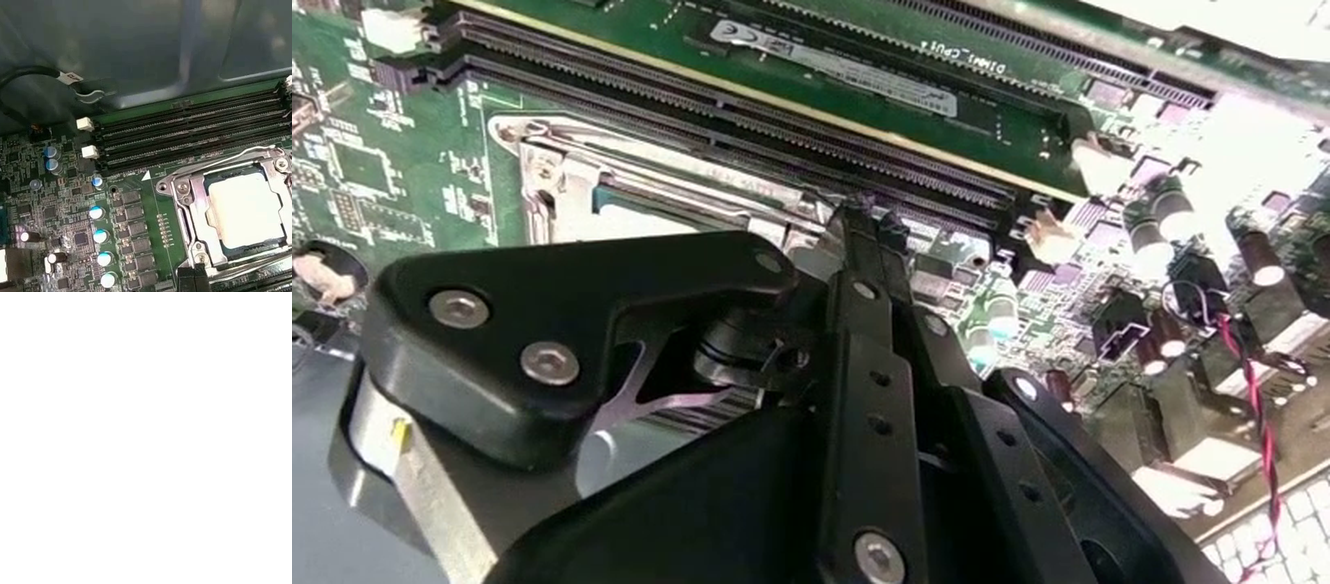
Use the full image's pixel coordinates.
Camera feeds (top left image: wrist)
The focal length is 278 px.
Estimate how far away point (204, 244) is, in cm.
17.4
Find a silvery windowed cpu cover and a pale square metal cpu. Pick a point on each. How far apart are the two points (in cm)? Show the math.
Silvery windowed cpu cover: at (194, 202), depth ≈ 17.8 cm
Pale square metal cpu: at (247, 209), depth ≈ 17.6 cm
Offset across the image ≈ 3.3 cm
Depth offset = 17.8 − 17.6 = 0.2 cm
Straight-line distance = √(offset across the image² + depth offset²) = √(3.3² + 0.2²) = 3.3 cm
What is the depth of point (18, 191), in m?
0.18
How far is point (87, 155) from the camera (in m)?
0.17
